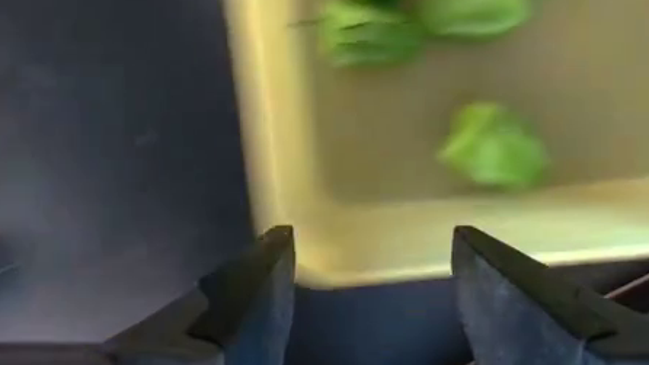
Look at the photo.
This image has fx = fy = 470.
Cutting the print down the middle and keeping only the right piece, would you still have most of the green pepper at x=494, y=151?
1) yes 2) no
1

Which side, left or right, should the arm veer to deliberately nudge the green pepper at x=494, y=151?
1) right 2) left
1

